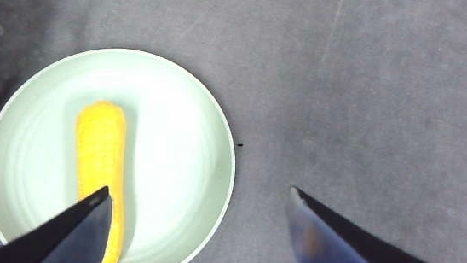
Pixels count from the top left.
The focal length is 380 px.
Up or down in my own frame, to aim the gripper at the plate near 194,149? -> down
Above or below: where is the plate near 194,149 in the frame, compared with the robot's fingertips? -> above
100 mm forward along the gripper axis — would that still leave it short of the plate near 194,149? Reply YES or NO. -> YES
